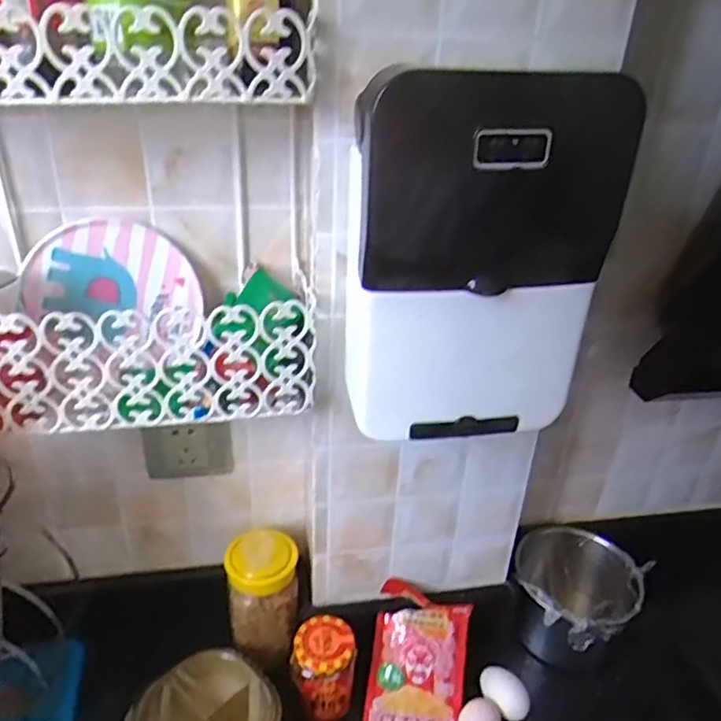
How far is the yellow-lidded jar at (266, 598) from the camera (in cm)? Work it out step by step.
Edges: (263, 528), (263, 669)
True size ≈ 16.5 cm
Size in the image = 669 - 528 = 141 px
Focal length ≈ 620 px
Depth = focal length × true size / size in the image = 620 × 16.5 / 141 = 72.6 cm
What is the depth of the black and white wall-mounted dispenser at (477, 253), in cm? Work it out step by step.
Edges: (495, 70), (495, 433)
True size ≈ 29.6 cm
Size in the image = 433 - 70 = 363 px
Depth = focal length × true size / size in the image = 620 × 29.6 / 363 = 50.6 cm
